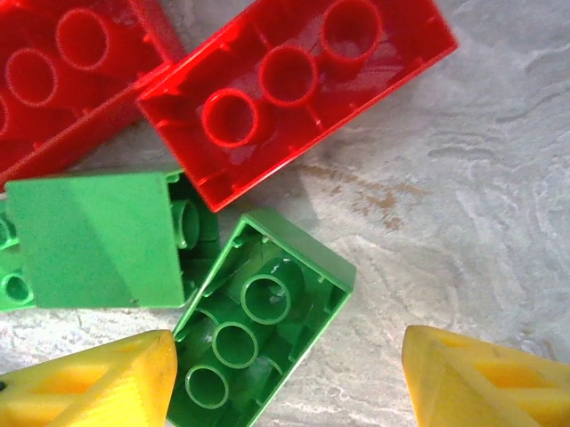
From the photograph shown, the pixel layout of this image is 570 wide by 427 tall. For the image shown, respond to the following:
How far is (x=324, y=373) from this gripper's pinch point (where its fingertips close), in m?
0.03

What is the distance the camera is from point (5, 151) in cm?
8.7

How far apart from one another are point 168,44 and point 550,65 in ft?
0.32

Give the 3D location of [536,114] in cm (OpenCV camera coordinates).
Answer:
(6.7, -2.7, 9.2)

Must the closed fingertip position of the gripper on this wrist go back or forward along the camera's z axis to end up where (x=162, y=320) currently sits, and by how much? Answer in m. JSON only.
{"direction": "forward", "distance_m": 0.025}

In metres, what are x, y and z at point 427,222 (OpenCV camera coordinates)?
(0.041, 0.003, 0.101)

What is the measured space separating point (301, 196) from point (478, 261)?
0.06 metres

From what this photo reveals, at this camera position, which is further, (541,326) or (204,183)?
(541,326)

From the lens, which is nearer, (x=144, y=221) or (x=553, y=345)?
(x=144, y=221)

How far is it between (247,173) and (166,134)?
0.02 meters

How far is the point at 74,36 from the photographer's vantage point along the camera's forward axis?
78mm

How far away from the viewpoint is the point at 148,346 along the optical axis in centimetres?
7.9

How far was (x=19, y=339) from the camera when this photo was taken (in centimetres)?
12.6

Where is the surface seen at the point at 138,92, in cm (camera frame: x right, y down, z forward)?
(-3.3, -2.8, 7.8)

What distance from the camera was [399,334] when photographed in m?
0.11

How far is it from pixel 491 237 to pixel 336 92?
0.201 feet

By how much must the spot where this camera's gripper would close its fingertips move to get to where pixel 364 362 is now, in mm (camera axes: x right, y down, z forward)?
(25, 13, 20)

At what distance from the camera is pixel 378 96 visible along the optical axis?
73 millimetres

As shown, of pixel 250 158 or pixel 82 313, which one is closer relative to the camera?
pixel 250 158

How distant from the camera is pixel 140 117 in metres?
0.10

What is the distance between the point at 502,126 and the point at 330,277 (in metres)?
0.06

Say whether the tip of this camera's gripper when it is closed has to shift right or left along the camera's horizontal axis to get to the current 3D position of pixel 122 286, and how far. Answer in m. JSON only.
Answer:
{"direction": "left", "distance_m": 0.039}

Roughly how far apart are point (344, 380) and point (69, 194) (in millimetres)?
99

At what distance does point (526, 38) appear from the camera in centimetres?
8.8

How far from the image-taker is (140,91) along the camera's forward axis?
79mm
